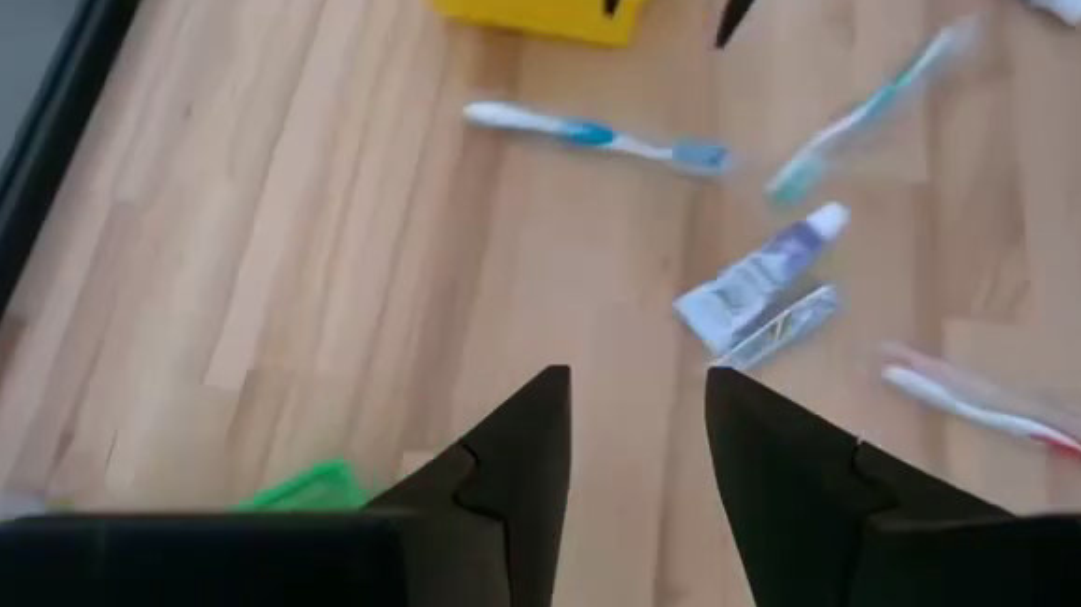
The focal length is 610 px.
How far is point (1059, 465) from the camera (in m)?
0.290
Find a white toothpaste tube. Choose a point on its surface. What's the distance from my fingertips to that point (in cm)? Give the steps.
Where the fingertips would meet: at (643, 398), depth ≈ 11.0 cm
White toothpaste tube: at (725, 307), depth ≈ 31.7 cm
Ahead = object depth − fingertip depth = 31.7 − 11.0 = 20.7 cm
Right of the fingertips ≈ 6.2 cm
Down from the fingertips ≈ -1.2 cm
Total distance = √(ahead² + right² + down²) = √(20.7² + 6.2² + (-1.2)²) = 21.6 cm
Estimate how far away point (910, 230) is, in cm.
33.1
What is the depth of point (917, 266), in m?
0.325
